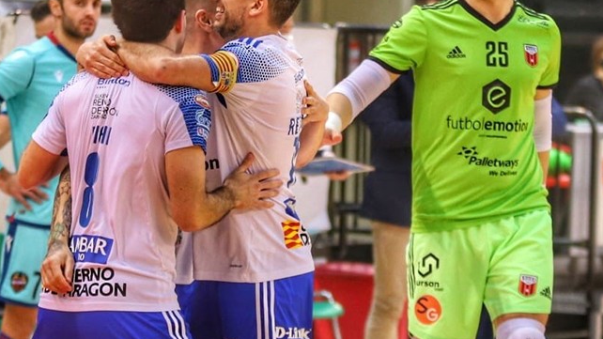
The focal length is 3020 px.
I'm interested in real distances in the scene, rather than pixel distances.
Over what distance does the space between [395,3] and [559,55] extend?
20.9 m

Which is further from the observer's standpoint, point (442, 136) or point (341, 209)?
point (341, 209)

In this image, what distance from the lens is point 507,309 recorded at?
37.8ft

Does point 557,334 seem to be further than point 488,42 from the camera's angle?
Yes

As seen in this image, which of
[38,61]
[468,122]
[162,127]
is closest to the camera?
[162,127]

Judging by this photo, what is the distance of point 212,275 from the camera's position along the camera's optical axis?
9.89 m

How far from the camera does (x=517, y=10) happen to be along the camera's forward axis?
1218cm

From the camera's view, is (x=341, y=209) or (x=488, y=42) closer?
(x=488, y=42)

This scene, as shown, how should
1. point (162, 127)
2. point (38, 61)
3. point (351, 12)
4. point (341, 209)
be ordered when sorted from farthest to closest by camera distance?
point (351, 12) → point (341, 209) → point (38, 61) → point (162, 127)

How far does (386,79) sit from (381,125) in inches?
160

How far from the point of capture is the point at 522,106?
39.3ft

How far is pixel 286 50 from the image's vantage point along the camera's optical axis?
9934mm

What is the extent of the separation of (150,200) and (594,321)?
11.3 meters

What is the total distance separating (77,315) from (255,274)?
1.08m

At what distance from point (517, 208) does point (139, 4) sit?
327 centimetres

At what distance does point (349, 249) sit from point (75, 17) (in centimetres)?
593

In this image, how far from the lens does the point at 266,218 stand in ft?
32.5

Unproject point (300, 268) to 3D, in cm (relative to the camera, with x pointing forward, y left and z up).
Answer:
(1000, 0, -33)

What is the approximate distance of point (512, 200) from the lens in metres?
11.9

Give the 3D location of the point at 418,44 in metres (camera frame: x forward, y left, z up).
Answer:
(11.99, -0.46, 0.50)

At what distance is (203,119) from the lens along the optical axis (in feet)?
29.6

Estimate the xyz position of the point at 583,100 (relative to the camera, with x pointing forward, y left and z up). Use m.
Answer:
(24.73, -2.31, 0.57)

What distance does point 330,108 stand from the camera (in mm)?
11586
